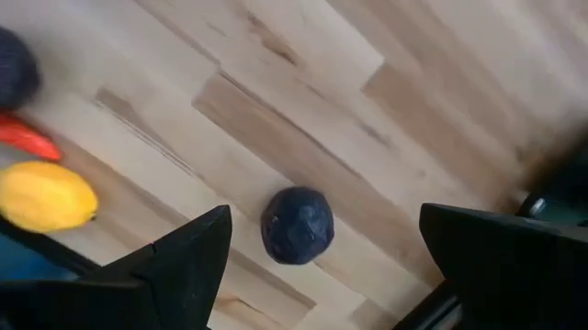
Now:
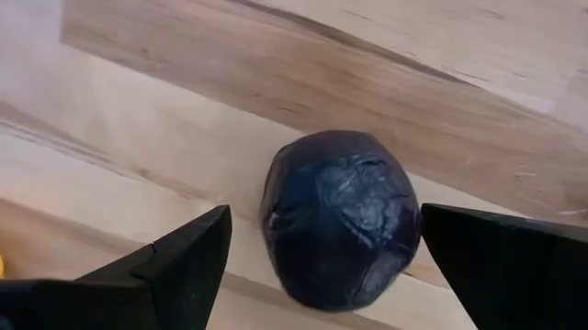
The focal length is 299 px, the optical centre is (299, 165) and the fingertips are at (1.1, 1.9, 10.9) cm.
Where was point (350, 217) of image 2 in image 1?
[309, 225]
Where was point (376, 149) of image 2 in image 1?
[324, 201]
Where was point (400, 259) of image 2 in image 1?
[320, 244]
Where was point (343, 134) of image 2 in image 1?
[312, 192]
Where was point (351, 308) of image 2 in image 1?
[298, 263]
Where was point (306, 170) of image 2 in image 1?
[295, 203]
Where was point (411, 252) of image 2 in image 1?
[324, 243]
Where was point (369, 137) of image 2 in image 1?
[322, 196]
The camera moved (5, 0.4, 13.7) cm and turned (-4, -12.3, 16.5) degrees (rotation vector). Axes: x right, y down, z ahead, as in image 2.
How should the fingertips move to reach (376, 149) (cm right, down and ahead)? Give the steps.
Same point in image 1: (324, 201)
Lens distortion: small, but there's too little parallax to triangulate reliably
Depth by eye ≈ 10.1 cm
Right of the camera = (x - centre x) · depth / focal length = (376 - 299) · 10.1 / 299 = 2.6 cm
Down from the camera = (y - centre y) · depth / focal length = (149 - 165) · 10.1 / 299 = -0.5 cm
Offset = (right, down, depth) - fingertips = (2.6, -0.5, 10.1) - (1.1, 1.9, 10.9) = (1.5, -2.4, -0.8) cm
Would the fingertips close on that exact spot? no
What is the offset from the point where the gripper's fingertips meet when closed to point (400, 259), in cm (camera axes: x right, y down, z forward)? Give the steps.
Same point in image 1: (320, 244)
Lens distortion: small
Corrected for the turn = (320, 244) rotated by (4, 12.3, -16.5) degrees = (405, 207)
Disparity in y = 207 - 259 = -52 px
Pixels from centre = 207 - 165 = 42 px
Depth = (focal length · move down - pixels from centre · move ahead) / disparity = (299 · 0.4 - 42 · 13.7) / (-52) = (119.6 - 575.4) / (-52) = -455.8 / (-52) = 8.8 cm
Right of the camera = (x - centre x) · depth / focal length = (400 - 299) · 8.8 / 299 = 3.0 cm
Down from the camera = (y - centre y) · depth / focal length = (259 - 165) · 8.8 / 299 = 2.8 cm
Offset = (right, down, depth) - fingertips = (3.0, 2.8, 8.8) - (1.1, 1.9, 10.9) = (1.9, 0.9, -2.1) cm
Would the fingertips close on that exact spot? yes
